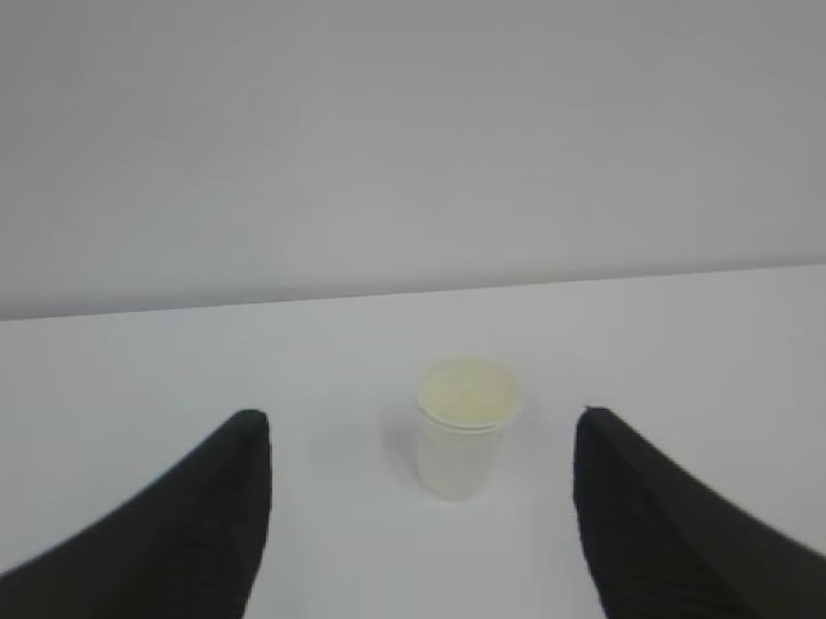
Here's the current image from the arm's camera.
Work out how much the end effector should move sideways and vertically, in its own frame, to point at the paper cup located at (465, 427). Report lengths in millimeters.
29 mm right, 150 mm down
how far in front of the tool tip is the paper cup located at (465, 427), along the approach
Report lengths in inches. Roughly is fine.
~9 in
